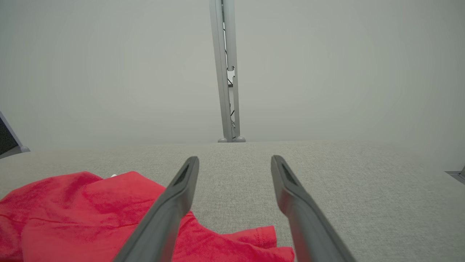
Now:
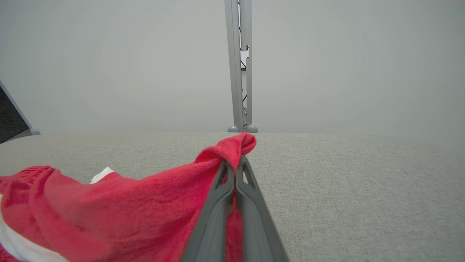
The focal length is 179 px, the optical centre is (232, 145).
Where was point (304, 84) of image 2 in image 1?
[285, 98]
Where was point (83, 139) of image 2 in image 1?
[82, 153]
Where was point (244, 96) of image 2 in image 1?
[232, 110]
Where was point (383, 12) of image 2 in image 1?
[348, 36]
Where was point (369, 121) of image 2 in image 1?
[345, 129]
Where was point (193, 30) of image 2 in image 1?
[184, 53]
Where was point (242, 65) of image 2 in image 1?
[229, 82]
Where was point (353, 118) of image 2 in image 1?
[330, 127]
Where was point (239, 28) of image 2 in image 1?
[225, 51]
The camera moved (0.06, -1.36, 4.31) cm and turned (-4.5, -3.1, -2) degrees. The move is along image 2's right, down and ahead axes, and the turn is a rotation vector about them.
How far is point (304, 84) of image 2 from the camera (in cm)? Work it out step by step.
Match in image 1: (285, 98)
Lens distortion: small
With the camera's turn undone = (285, 98) rotated by (4.5, 3.1, 2) degrees = (299, 84)
Shift in x = 299 - 304 = -5 px, too small to triangulate
Estimated depth ~ 56.0 cm
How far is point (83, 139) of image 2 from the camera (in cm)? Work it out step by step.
Match in image 1: (82, 153)
Lens distortion: small
With the camera's turn undone = (82, 153) rotated by (4.5, 3.1, 2) degrees = (98, 134)
Shift in x = 98 - 83 = 15 px
Pixels from centre = 98 - 232 = -134 px
Depth = (focal length * move right - pixels from centre * move ahead) / shift = (179 * 0.06 - (-134) * 4.31) / 15 = (10.74 - (-577.54)) / 15 = 588.28 / 15 = 39.2 cm
